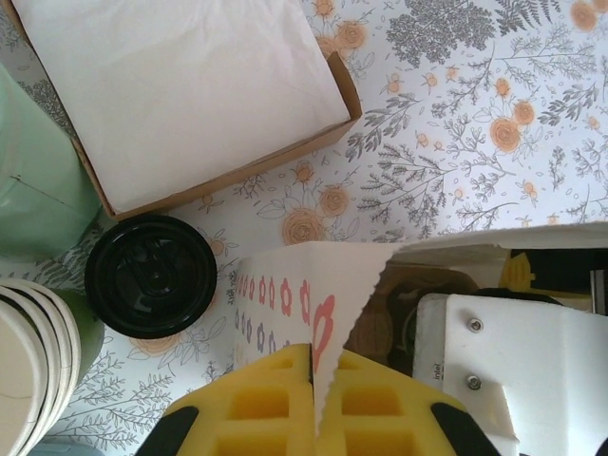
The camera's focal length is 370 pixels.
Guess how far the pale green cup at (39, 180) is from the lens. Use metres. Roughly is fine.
0.19 m

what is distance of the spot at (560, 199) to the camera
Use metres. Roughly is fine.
0.42 m

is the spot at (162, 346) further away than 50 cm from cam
nope

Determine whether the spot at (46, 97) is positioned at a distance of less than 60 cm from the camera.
yep

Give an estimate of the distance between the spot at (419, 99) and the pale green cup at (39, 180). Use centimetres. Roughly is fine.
34 cm

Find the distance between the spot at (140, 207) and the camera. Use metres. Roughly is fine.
0.26 m

